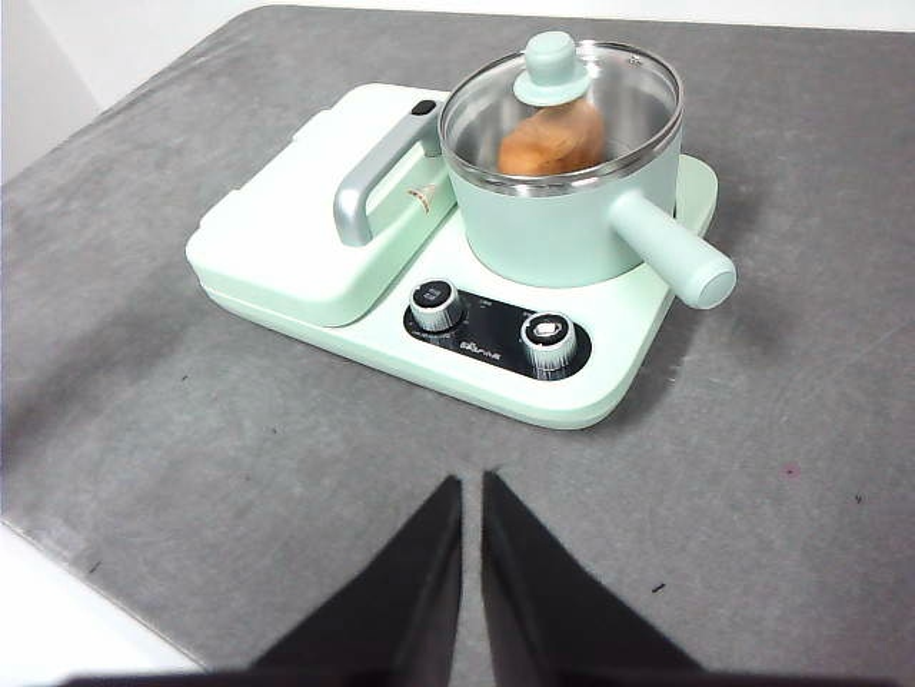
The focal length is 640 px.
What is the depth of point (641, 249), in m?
0.373
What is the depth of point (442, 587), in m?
0.092
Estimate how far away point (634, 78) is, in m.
0.423
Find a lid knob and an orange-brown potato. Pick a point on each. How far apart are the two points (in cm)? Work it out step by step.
Lid knob: at (554, 79), depth ~ 39.4 cm
Orange-brown potato: at (561, 139), depth ~ 41.0 cm
Offset across the image ~ 3.2 cm
Depth offset = 41.0 - 39.4 = 1.6 cm
Straight-line distance = sqrt(offset across the image**2 + depth offset**2) = sqrt(3.2**2 + 1.6**2) = 3.6 cm
